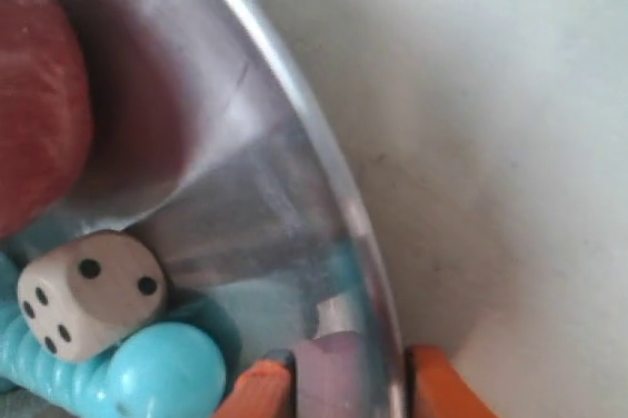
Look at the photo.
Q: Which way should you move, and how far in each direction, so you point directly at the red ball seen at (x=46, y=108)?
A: Slide 6.2 cm left and 5.9 cm up.
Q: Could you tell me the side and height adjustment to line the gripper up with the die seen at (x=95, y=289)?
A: 6.0 cm left and 1.7 cm up should do it.
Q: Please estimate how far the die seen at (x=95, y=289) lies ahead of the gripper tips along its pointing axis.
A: 1.6 cm from the fingertips.
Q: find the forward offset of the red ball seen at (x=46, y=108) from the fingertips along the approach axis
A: Looks like 1.4 cm.
